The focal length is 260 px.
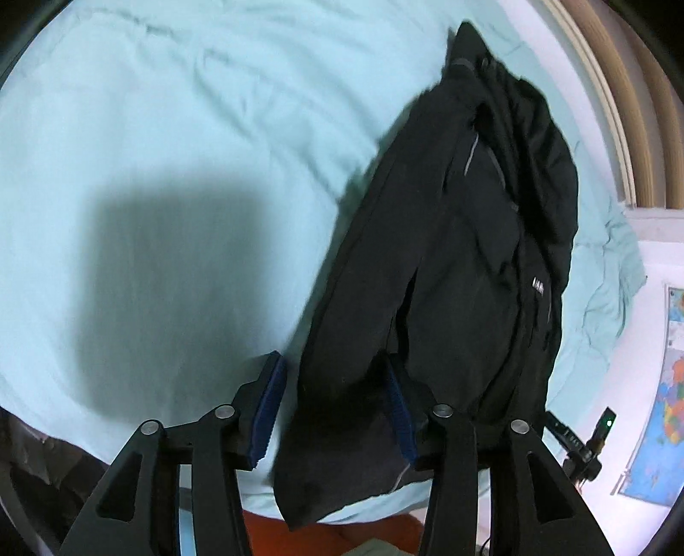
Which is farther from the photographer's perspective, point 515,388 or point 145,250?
point 515,388

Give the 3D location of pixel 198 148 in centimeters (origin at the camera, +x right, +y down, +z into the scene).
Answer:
(-7.4, -7.4, 11.0)

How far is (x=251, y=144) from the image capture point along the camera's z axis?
4.90 inches

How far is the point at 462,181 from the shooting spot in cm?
19.3

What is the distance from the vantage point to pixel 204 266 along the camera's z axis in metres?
0.118

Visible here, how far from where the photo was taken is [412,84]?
6.78 inches

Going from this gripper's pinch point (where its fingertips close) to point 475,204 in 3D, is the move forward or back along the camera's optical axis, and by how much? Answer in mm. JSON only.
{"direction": "forward", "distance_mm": 74}

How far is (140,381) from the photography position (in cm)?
10.2

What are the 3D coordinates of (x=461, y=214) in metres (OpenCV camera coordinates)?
(0.100, -0.060, 0.190)

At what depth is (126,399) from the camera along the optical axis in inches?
3.85

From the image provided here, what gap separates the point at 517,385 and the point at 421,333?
233 mm

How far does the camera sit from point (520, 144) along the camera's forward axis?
0.740 feet

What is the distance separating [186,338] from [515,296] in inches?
12.38

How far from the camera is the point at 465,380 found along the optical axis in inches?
7.73

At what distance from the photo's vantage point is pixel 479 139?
22.1 cm

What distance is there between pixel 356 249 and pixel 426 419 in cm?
8.5

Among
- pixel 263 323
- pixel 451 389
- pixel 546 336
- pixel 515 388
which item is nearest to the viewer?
pixel 263 323

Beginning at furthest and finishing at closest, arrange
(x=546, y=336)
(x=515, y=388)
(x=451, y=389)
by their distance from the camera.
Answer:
(x=546, y=336) → (x=515, y=388) → (x=451, y=389)

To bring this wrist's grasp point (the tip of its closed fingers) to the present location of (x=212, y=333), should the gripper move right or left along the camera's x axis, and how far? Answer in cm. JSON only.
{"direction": "left", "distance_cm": 6.5}

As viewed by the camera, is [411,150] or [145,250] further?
[411,150]

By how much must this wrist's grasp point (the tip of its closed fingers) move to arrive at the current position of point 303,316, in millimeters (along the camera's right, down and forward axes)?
(-19, -19, 12)

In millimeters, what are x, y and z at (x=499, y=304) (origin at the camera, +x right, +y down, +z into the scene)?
(161, 16, 227)

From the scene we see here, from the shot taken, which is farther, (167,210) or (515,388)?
(515,388)

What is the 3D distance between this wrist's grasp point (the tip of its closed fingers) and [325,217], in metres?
0.075

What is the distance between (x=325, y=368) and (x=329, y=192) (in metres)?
0.095

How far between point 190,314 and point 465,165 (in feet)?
0.778

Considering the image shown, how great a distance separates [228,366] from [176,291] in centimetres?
4.8
